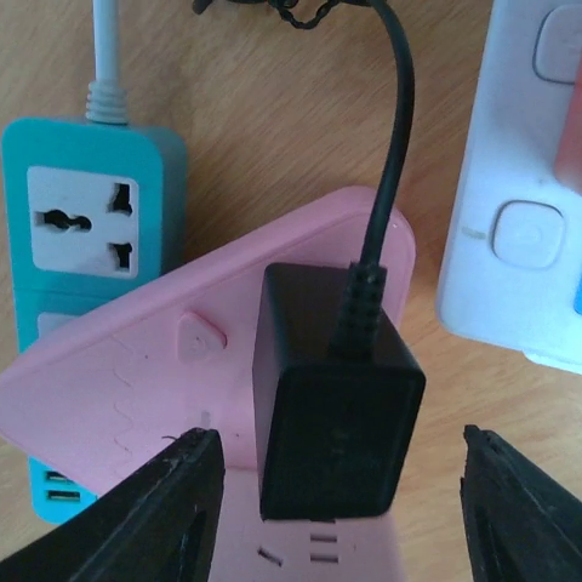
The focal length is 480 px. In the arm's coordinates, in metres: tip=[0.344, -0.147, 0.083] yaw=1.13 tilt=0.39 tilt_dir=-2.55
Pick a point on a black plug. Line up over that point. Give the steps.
Black plug: at (340, 401)
Going straight down, the gripper lands at: (341, 455)
Offset right in the picture ≈ 0.004 m
Offset up in the picture ≈ 0.018 m
Picture right, in the arm's axes = (cos(yaw), sin(yaw)) = (cos(1.13), sin(1.13)) = (0.427, 0.904)
Picture up, in the arm's axes = (-sin(yaw), cos(yaw)) = (-0.904, 0.427)
Move = offset right * picture right + offset up * picture up = 0.004 * (0.427, 0.904) + 0.018 * (-0.904, 0.427) = (-0.015, 0.011) m
Target = tip + move = (0.344, -0.147) + (-0.015, 0.011) = (0.329, -0.136) m
Length of the move = sqrt((-0.015)^2 + 0.011^2) = 0.019 m
Already lined up (within 0.02 m)? 0.019 < 0.02, so yes
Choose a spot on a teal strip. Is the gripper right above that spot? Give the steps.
Teal strip: at (86, 230)
Going straight down, the gripper lands at: (341, 455)
Offset right in the picture ≈ -0.102 m
Offset up in the picture ≈ 0.036 m
Picture right, in the arm's axes = (cos(yaw), sin(yaw)) = (cos(1.13), sin(1.13)) = (0.427, 0.904)
Picture up, in the arm's axes = (-sin(yaw), cos(yaw)) = (-0.904, 0.427)
Move = offset right * picture right + offset up * picture up = -0.102 * (0.427, 0.904) + 0.036 * (-0.904, 0.427) = (-0.076, -0.077) m
Target = tip + move = (0.344, -0.147) + (-0.076, -0.077) = (0.268, -0.224) m
Length of the move = sqrt((-0.076)^2 + (-0.077)^2) = 0.108 m
Lined up (within 0.02 m)? 0.108 >= 0.02, so no
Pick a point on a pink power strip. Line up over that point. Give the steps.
Pink power strip: at (136, 376)
Going straight down, the gripper lands at: (341, 455)
Offset right in the picture ≈ -0.071 m
Offset up in the picture ≈ -0.002 m
Picture right, in the arm's axes = (cos(yaw), sin(yaw)) = (cos(1.13), sin(1.13)) = (0.427, 0.904)
Picture up, in the arm's axes = (-sin(yaw), cos(yaw)) = (-0.904, 0.427)
Move = offset right * picture right + offset up * picture up = -0.071 * (0.427, 0.904) + (-0.002) * (-0.904, 0.427) = (-0.029, -0.065) m
Target = tip + move = (0.344, -0.147) + (-0.029, -0.065) = (0.315, -0.212) m
Length of the move = sqrt((-0.029)^2 + (-0.065)^2) = 0.071 m
Already lined up (within 0.02 m)? 0.071 >= 0.02, so no
